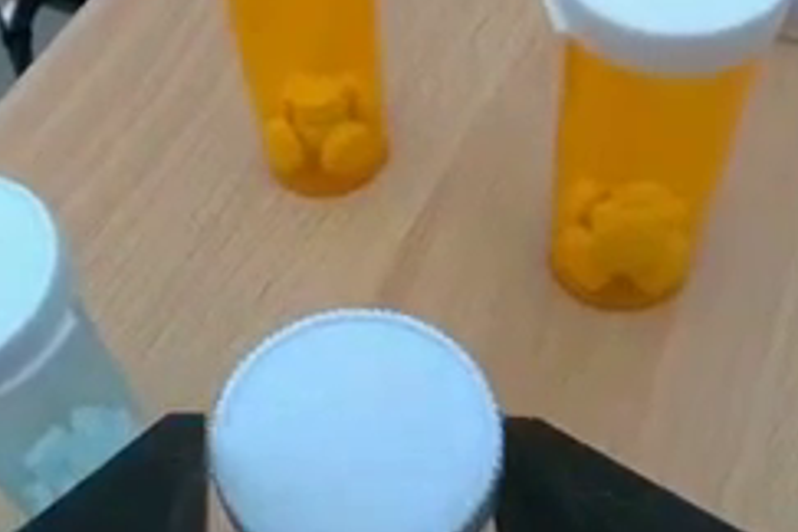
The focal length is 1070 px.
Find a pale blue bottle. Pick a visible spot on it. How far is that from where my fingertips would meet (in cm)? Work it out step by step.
Where the fingertips would meet: pixel (350, 479), depth ~ 11.0 cm
Pale blue bottle: pixel (359, 497), depth ~ 9.5 cm
Ahead = object depth - fingertip depth = 9.5 - 11.0 = -1.5 cm
Right of the fingertips ~ -0.1 cm
Down from the fingertips ~ -0.1 cm
Distance = sqrt(ahead**2 + right**2 + down**2) = sqrt((-1.5)**2 + (-0.1)**2 + (-0.1)**2) = 1.5 cm
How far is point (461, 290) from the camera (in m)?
0.169
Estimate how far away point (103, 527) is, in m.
0.080
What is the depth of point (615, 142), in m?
0.137
